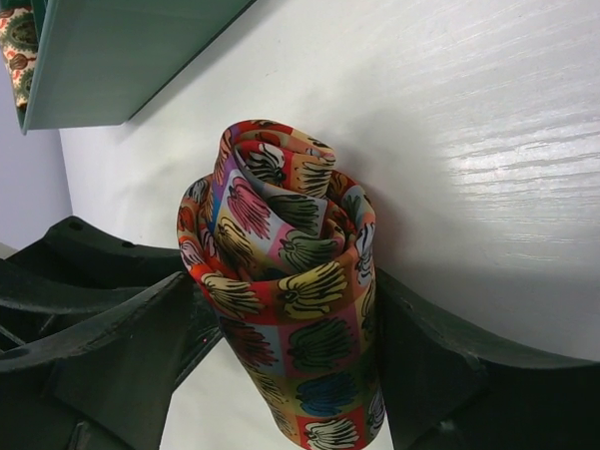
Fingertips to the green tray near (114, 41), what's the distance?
About 14.5 cm.
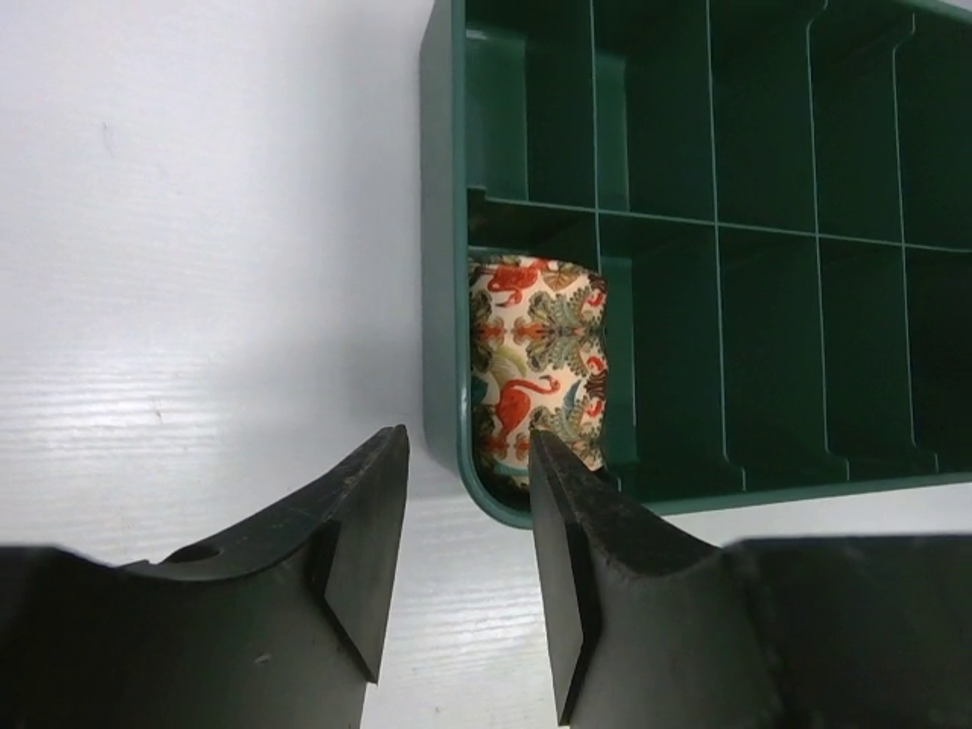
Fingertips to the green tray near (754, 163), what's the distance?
About 24.4 cm.
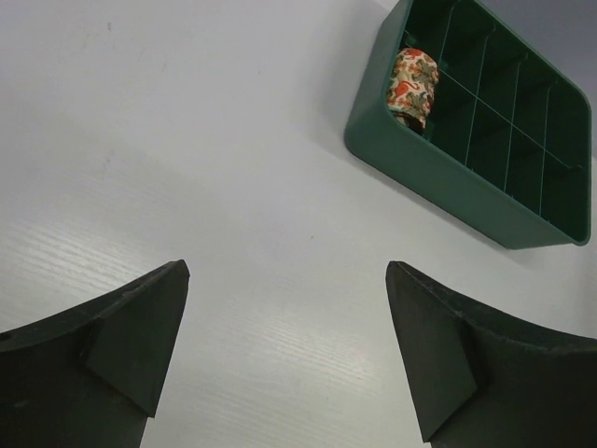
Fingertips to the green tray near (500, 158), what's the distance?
About 36.9 cm.
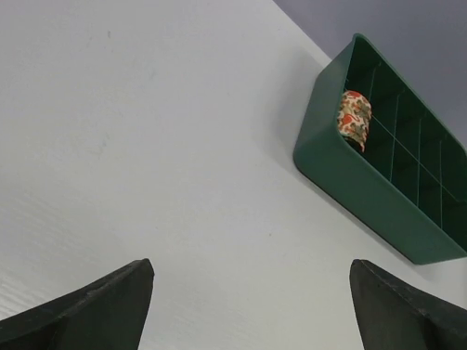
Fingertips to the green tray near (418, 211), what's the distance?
About 36.5 cm.
